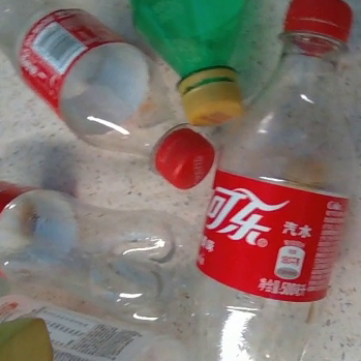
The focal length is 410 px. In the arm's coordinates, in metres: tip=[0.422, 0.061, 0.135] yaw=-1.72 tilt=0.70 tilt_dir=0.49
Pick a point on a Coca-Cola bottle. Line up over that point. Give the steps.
Coca-Cola bottle: pixel (273, 246)
Where the gripper would land: (332, 283)
Gap right in the image ≈ -0.017 m
Gap up in the image ≈ 0.017 m
Image right, in the arm's axes = (cos(yaw), sin(yaw)) = (cos(-1.72), sin(-1.72)) = (-0.149, -0.989)
Image up, in the arm's axes = (-sin(yaw), cos(yaw)) = (0.989, -0.149)
Move = gap right * image right + gap up * image up = -0.017 * (-0.149, -0.989) + 0.017 * (0.989, -0.149) = (0.019, 0.014) m
Goal = tip + move = (0.422, 0.061) + (0.019, 0.014) = (0.441, 0.075) m
Distance to move = sqrt(0.019^2 + 0.014^2) = 0.024 m
Lined up to begin with (within 0.02 m)? 0.024 >= 0.02, so no
